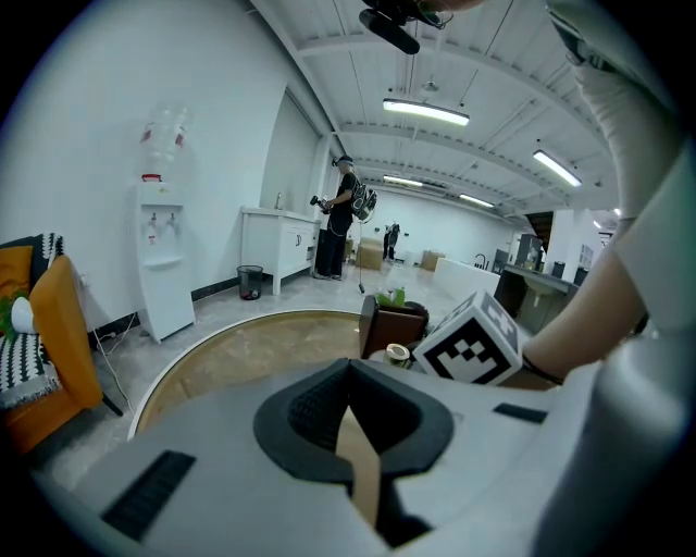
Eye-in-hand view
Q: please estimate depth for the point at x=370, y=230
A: 5255 millimetres
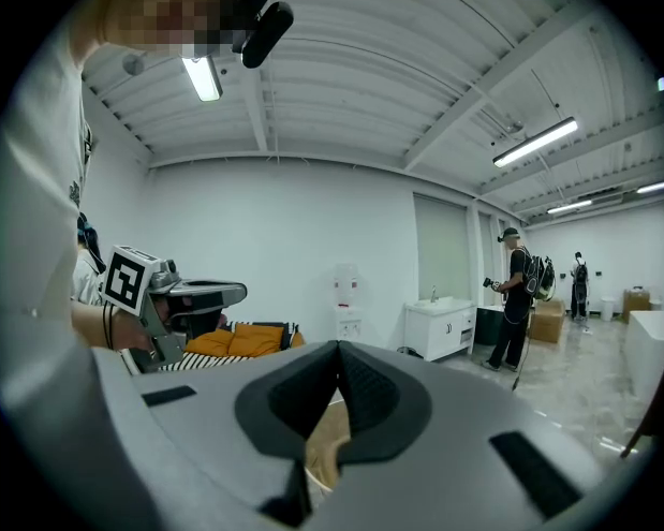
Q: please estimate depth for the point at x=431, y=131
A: 1411 millimetres
